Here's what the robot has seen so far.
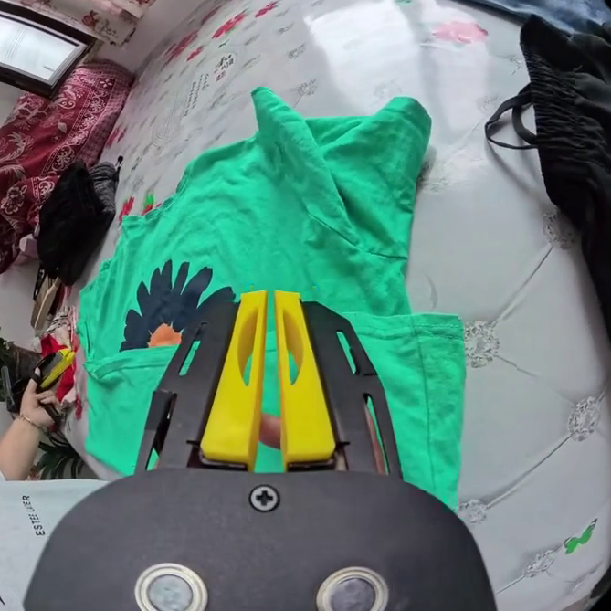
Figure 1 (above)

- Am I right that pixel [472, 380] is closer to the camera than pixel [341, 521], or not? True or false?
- false
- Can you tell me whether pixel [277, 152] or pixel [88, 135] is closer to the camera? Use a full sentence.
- Of pixel [277, 152] and pixel [88, 135], the lower depth value goes to pixel [277, 152].
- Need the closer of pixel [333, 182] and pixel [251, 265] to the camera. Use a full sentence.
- Between pixel [333, 182] and pixel [251, 265], the one that comes first in depth is pixel [333, 182].
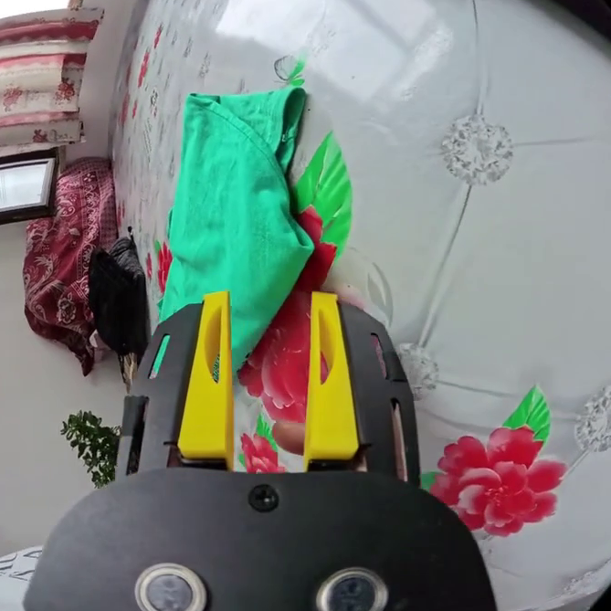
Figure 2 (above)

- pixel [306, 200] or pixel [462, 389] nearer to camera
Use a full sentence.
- For pixel [306, 200] versus pixel [462, 389], closer to the camera is pixel [462, 389].
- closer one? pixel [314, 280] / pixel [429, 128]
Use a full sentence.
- In this photo, of pixel [314, 280] and pixel [429, 128], the one closer to the camera is pixel [429, 128].
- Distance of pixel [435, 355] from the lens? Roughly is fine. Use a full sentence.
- From the lens, pixel [435, 355] is about 0.14 meters away.
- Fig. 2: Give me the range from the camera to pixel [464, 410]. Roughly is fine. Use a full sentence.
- The image puts pixel [464, 410] at a depth of 0.13 meters.
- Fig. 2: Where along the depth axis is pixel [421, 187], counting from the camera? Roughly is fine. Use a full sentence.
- Measured from the camera, pixel [421, 187] is 0.13 meters away.
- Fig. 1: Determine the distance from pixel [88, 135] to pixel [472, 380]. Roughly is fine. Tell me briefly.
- Straight-line distance, pixel [88, 135] to pixel [472, 380]: 1.70 meters.
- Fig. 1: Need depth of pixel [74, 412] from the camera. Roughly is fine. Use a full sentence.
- In camera coordinates, pixel [74, 412] has a depth of 0.56 meters.
